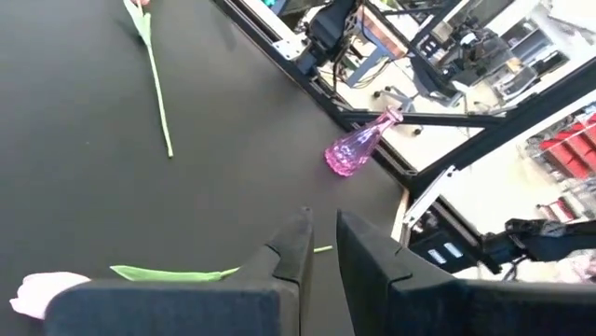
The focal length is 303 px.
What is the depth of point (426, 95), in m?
2.922
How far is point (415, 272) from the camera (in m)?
0.062
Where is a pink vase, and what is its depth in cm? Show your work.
Location: (352, 152)
Opposite edges: (330, 168), (400, 108)
Span in the image = √((400 - 330)² + (168 - 108)²) = 92 px
Real span ≈ 15.5 cm
Distance = focal length × real span / span in the image = 303 × 15.5 / 92 = 51.0 cm
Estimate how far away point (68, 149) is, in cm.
30.5
